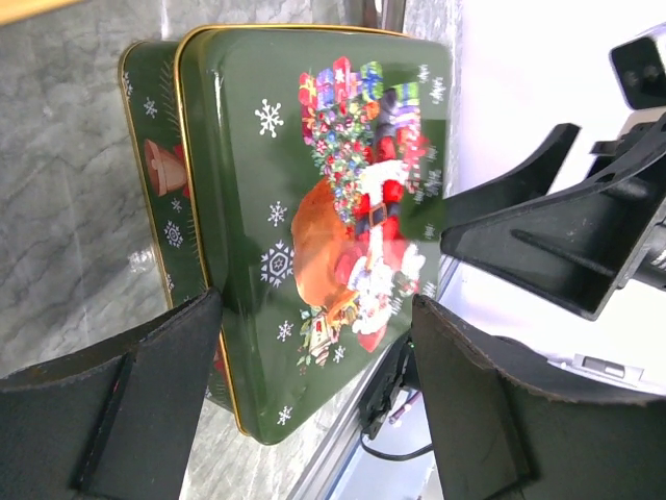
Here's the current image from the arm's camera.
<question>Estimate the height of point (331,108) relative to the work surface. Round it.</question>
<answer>Its height is 0.06 m.</answer>
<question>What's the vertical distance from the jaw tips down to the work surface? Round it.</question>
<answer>I'd estimate 0.08 m.</answer>
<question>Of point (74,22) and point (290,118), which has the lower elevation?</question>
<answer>It's point (74,22).</answer>
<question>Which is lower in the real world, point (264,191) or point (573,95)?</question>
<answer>Point (264,191) is lower.</answer>
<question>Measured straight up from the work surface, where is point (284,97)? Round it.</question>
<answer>Its height is 0.06 m.</answer>
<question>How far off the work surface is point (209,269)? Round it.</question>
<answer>Its height is 0.04 m.</answer>
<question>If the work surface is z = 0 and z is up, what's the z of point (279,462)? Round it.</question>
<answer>It's 0.00 m up.</answer>
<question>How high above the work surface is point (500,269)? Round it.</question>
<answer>It's 0.12 m up.</answer>
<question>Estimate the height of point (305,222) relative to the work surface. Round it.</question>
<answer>It's 0.06 m up.</answer>
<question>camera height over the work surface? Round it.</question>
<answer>It's 0.15 m up.</answer>
